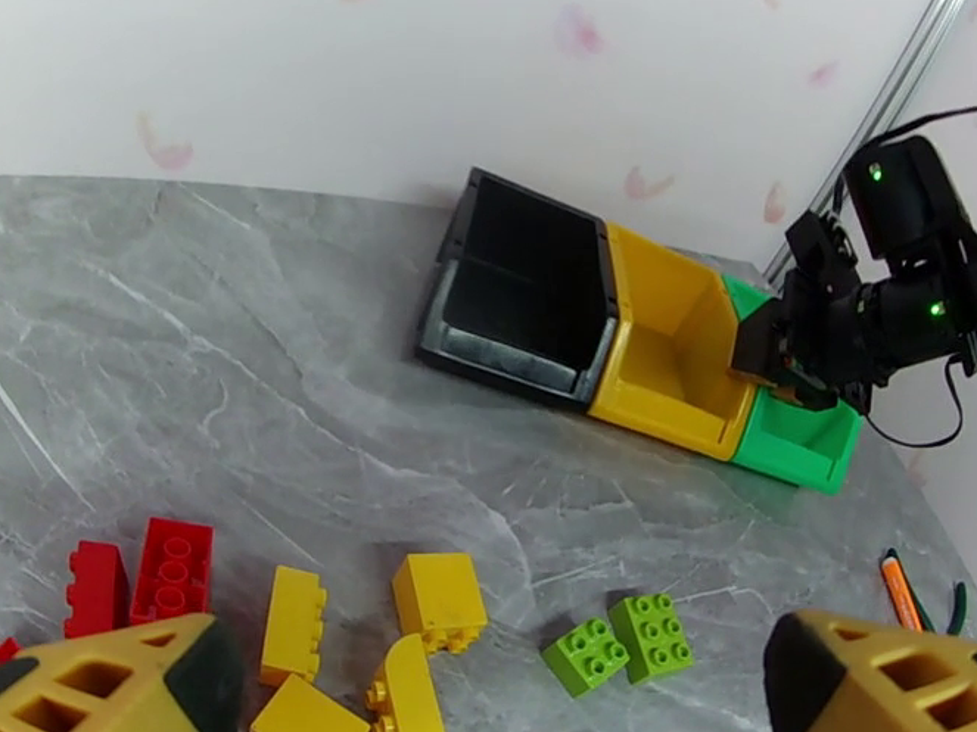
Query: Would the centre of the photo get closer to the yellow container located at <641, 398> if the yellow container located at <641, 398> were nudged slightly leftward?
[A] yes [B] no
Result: [A]
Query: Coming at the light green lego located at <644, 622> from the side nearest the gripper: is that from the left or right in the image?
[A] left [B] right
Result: [A]
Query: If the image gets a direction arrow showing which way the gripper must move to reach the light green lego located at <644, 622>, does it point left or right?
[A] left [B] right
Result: [B]
